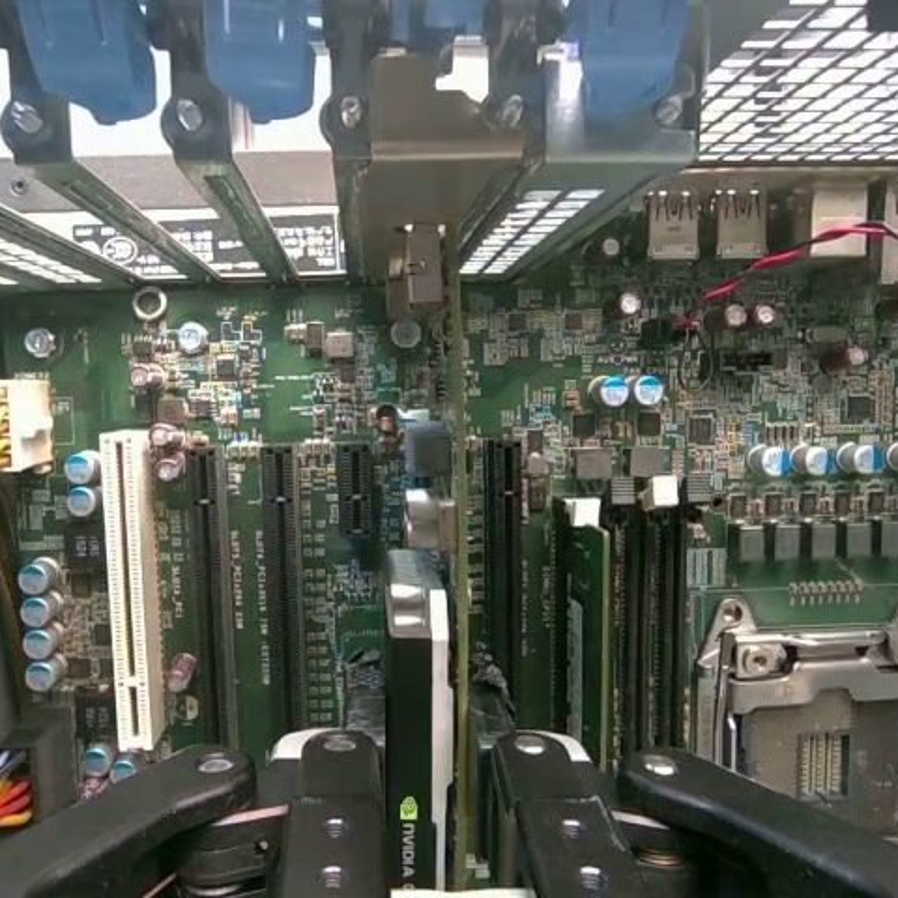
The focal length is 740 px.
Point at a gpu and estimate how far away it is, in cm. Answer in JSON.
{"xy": [418, 695], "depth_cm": 13.7}
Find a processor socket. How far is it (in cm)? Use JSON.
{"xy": [824, 691], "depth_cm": 21.3}
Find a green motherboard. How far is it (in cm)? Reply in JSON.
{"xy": [292, 356], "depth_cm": 20.3}
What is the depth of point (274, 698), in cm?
21.0
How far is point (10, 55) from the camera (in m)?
0.088
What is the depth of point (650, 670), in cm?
21.1
